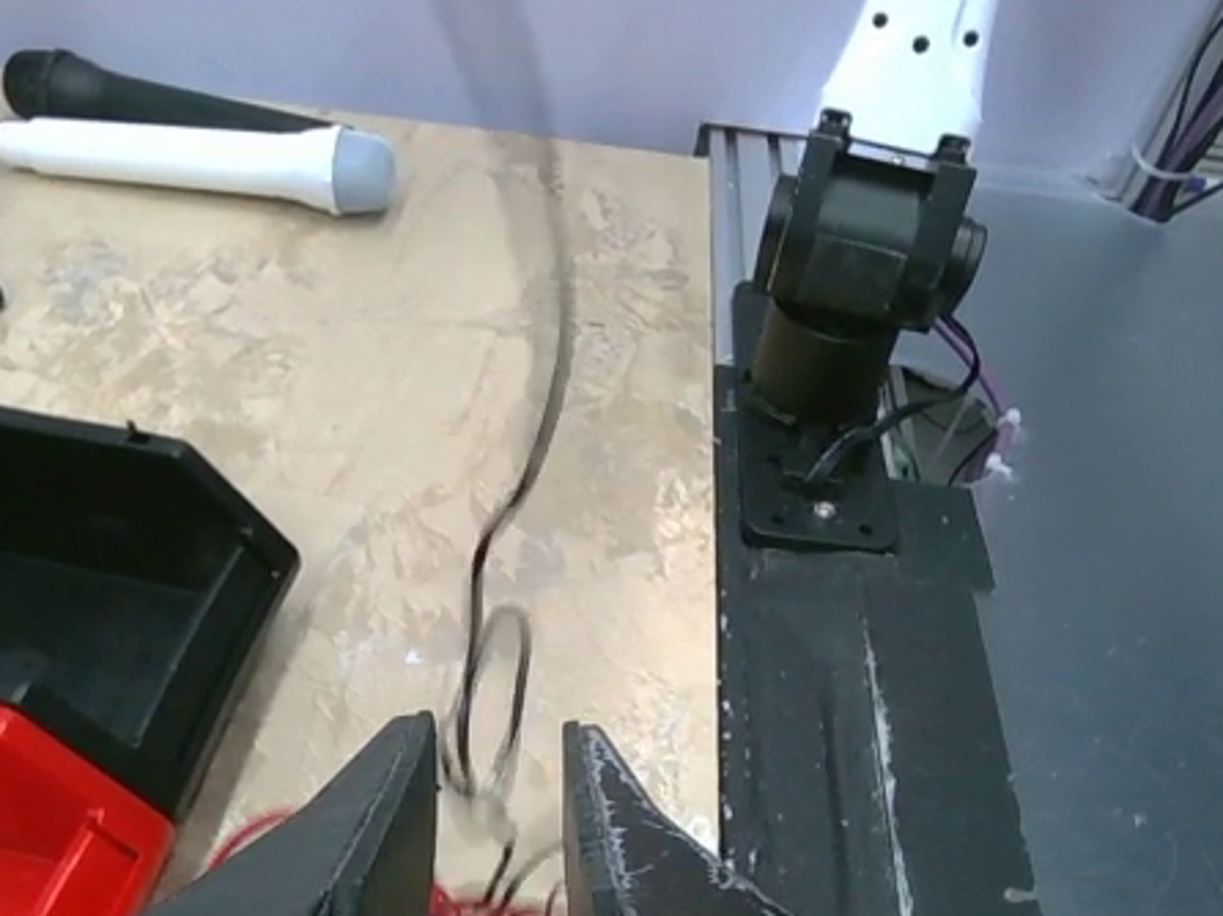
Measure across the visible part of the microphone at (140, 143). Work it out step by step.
Physical span ≈ 23.4 cm
Endpoints: (2, 124), (393, 178)
Apparent span = √((393 − 2)² + (178 − 124)²) = 395 px
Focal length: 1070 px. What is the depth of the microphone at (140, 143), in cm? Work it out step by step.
Depth = focal length × physical span / apparent span = 1070 × 23.4 / 395 = 63.4 cm
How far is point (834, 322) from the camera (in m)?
0.47
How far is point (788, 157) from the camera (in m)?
0.72
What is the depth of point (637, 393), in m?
0.55
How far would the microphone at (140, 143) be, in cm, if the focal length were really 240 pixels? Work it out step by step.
Depth = focal length × physical span / apparent span = 240 × 23.4 / 395 = 14.2 cm
